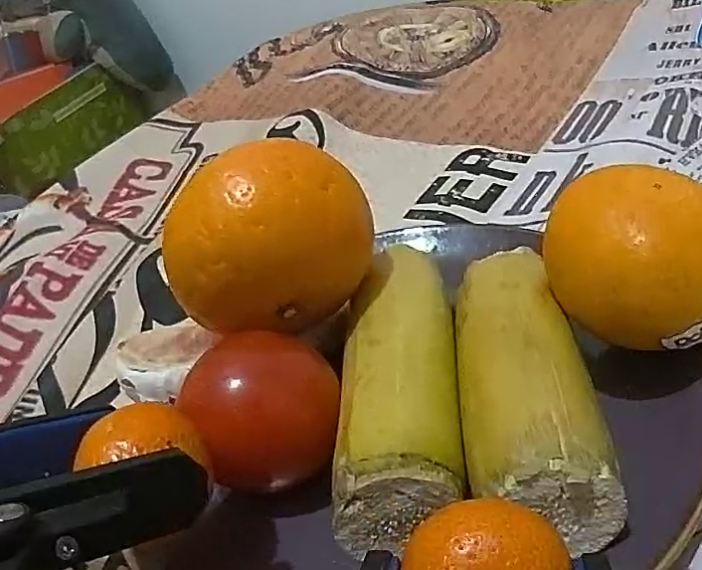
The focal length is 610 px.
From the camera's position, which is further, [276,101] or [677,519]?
[276,101]

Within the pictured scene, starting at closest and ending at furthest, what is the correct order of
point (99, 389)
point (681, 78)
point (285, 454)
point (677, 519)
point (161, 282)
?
point (677, 519) < point (285, 454) < point (99, 389) < point (161, 282) < point (681, 78)

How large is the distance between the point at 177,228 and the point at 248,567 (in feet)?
0.33

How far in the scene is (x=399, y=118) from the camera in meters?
0.39

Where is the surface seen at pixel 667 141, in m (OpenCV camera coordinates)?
(0.159, -0.082, 0.287)

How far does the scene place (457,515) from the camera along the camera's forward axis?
0.346ft

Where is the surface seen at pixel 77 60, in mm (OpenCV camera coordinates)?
(-714, -599, 1399)

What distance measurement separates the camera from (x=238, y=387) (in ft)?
0.54

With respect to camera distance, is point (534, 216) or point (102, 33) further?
point (102, 33)

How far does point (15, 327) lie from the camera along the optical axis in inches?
12.44

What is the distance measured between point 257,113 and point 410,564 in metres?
0.39

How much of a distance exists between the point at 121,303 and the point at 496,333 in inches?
8.05

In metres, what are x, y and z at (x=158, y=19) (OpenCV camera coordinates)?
(-0.515, -0.696, 1.436)

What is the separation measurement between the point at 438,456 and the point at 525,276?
74 mm

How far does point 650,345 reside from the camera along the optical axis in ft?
0.52

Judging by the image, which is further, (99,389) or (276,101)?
(276,101)

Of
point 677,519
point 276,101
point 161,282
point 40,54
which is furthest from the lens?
point 40,54

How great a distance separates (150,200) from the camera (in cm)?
41.2

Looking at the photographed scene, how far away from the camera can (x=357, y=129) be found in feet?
1.28

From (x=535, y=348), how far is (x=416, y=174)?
19.4 centimetres

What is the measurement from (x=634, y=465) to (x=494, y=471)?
0.147 feet

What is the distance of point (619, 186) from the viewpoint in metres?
0.17

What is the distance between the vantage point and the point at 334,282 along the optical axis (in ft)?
0.60
